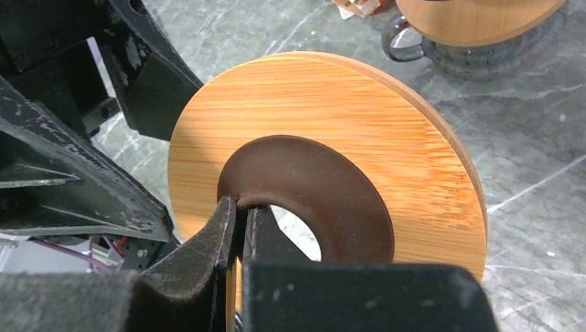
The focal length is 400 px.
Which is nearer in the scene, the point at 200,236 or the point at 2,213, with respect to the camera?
the point at 200,236

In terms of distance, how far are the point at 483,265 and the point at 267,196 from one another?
2.73 inches

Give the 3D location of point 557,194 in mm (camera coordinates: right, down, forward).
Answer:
(207, 22, 326)

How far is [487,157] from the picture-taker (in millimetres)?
355

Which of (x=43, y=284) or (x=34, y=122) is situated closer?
(x=43, y=284)

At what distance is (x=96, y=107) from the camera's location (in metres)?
0.192

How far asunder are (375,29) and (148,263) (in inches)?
16.62

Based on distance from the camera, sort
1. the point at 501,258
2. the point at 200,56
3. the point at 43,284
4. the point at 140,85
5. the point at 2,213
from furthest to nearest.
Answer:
the point at 200,56
the point at 501,258
the point at 140,85
the point at 2,213
the point at 43,284

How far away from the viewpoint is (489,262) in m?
0.343

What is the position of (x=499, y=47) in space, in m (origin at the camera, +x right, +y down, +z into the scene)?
(0.158, -0.091, 0.311)

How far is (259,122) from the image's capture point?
13.4 centimetres

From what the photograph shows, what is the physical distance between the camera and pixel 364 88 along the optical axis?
11.5 cm

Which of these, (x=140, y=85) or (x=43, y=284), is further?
(x=140, y=85)

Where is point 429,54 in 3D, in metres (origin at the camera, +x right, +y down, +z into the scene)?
(0.124, -0.103, 0.369)

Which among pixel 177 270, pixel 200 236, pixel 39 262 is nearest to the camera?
pixel 177 270

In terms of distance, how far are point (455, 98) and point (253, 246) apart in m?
0.333

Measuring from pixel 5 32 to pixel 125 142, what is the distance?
0.517 metres

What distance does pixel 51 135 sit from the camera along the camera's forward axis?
12.3cm

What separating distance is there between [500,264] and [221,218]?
0.302 meters

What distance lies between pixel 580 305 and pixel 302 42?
0.361 meters

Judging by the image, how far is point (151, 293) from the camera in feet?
0.124

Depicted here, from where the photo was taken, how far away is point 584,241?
0.313 metres

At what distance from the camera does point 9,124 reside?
0.385ft
